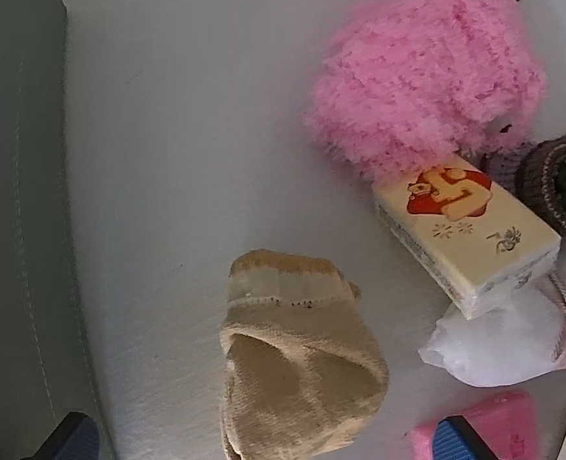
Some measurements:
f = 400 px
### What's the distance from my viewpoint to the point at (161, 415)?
Somewhere near 19.8 cm.

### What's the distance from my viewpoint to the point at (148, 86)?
Somewhere near 24.7 cm.

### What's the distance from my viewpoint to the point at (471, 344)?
Somewhere near 17.3 cm.

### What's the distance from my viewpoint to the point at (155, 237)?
Somewhere near 22.4 cm.

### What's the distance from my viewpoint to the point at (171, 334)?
Somewhere near 21.0 cm.

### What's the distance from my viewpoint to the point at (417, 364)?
Somewhere near 21.6 cm.

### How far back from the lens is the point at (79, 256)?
21.7 cm from the camera.

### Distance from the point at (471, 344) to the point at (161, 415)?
They're about 16.9 cm apart.

